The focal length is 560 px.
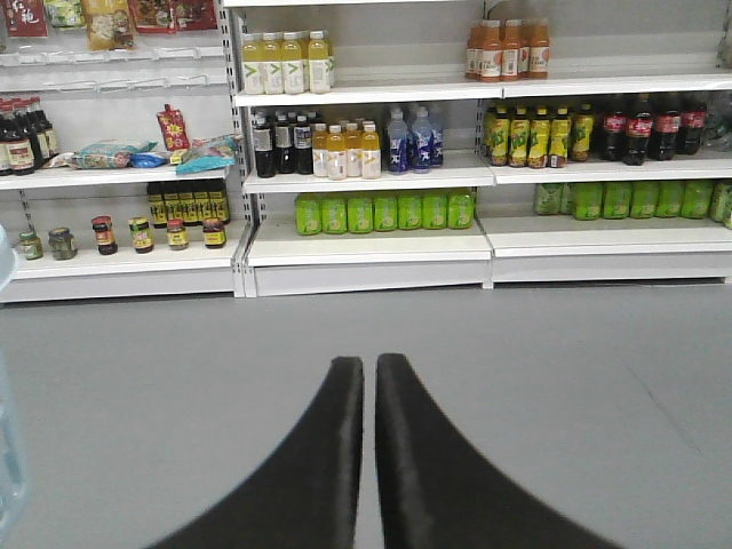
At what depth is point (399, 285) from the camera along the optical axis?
2.086 m

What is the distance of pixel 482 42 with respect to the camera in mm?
1959

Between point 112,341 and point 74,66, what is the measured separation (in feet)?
3.368

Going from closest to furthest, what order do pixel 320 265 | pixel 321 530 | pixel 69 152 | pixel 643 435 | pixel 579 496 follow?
pixel 321 530 < pixel 579 496 < pixel 643 435 < pixel 320 265 < pixel 69 152

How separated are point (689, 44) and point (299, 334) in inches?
70.50

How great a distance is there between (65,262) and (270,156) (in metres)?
0.836

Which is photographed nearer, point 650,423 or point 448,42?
point 650,423

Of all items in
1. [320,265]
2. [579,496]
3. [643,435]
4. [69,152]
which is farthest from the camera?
[69,152]

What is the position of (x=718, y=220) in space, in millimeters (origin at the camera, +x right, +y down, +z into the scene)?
(1346, -138, 2160)

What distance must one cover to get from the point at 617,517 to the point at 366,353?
0.803 meters

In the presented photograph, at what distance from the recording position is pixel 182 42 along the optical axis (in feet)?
6.819

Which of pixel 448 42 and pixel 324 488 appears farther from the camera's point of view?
pixel 448 42

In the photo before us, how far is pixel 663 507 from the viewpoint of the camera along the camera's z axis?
3.978 feet

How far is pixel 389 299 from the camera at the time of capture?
2.053 m

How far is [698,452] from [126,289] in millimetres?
1830

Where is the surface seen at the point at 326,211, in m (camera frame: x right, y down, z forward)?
(-0.139, -0.171, 2.128)

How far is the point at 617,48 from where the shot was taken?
6.964 ft

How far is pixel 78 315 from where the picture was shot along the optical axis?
79.95 inches

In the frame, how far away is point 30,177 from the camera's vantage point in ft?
6.443

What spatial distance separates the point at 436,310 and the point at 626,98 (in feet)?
3.408

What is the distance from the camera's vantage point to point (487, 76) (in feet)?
6.393

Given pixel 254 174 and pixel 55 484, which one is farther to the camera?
pixel 254 174

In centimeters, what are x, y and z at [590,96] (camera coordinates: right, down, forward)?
(83.1, -58.6, 208.4)
